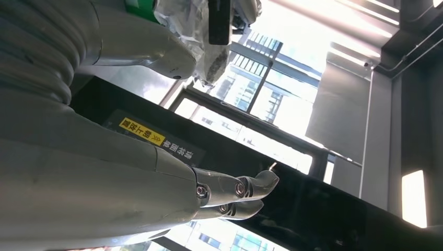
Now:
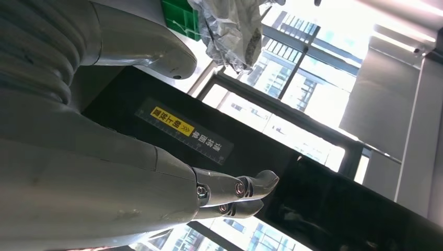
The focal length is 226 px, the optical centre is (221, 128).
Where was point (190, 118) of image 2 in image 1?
[161, 128]
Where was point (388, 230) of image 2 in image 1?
[356, 226]
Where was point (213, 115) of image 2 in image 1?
[186, 124]
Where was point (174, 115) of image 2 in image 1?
[144, 126]
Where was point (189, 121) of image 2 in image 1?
[160, 130]
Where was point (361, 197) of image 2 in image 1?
[331, 196]
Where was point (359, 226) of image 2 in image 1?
[330, 224]
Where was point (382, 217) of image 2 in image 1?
[350, 214]
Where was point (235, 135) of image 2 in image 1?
[208, 144]
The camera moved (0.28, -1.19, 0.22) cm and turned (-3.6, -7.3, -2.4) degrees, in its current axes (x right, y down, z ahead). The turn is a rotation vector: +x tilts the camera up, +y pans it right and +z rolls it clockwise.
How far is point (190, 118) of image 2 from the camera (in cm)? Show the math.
Match in image 1: (161, 128)
Lens distortion: small
With the camera's turn undone = (161, 128) rotated by (3.6, 7.3, 2.4) degrees = (191, 112)
Disparity in y = 112 - 118 = -6 px, too small to triangulate
Depth by eye ~ 47.1 cm
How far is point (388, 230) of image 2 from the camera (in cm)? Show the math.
Match in image 1: (356, 226)
Lens distortion: small
With the camera's turn undone = (356, 226) rotated by (3.6, 7.3, 2.4) degrees = (390, 224)
Disparity in y = 224 - 230 = -6 px, too small to triangulate
Depth by eye ~ 39.6 cm
